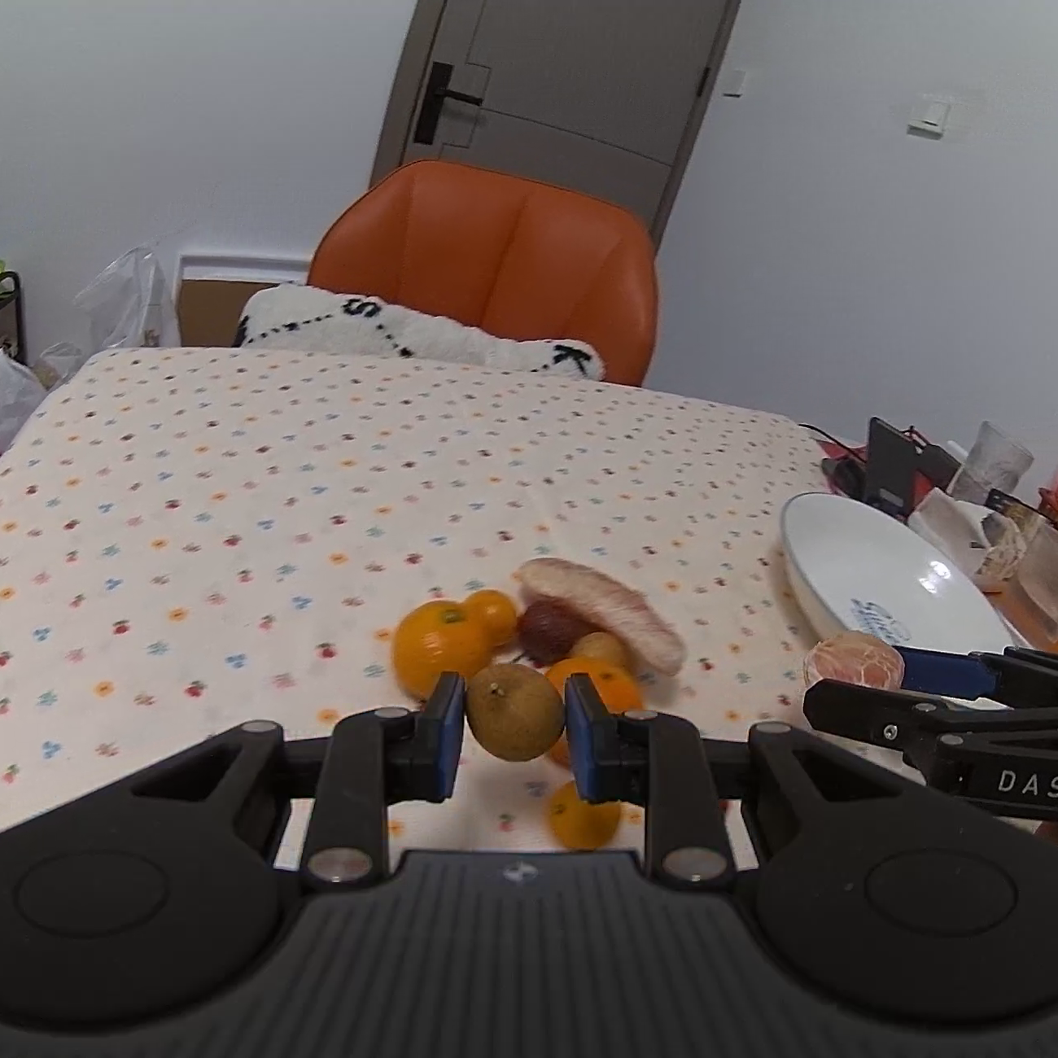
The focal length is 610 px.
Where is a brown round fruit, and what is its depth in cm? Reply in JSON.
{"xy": [513, 706], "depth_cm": 14.5}
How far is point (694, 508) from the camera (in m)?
0.41
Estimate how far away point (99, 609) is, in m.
0.21
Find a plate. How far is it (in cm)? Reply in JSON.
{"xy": [860, 570], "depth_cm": 38.5}
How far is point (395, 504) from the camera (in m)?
0.32
